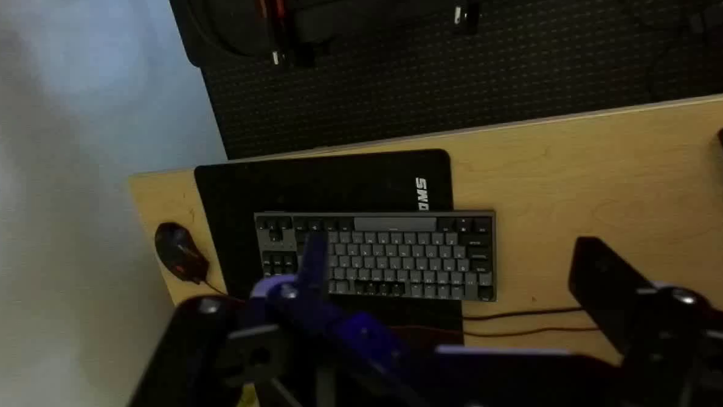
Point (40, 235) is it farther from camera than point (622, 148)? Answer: yes
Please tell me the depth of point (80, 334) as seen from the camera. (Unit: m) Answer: ~0.840 m
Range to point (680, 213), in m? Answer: ~0.539 m
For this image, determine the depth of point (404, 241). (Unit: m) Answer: ~0.635 m
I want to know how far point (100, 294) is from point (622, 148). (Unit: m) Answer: ~0.932 m
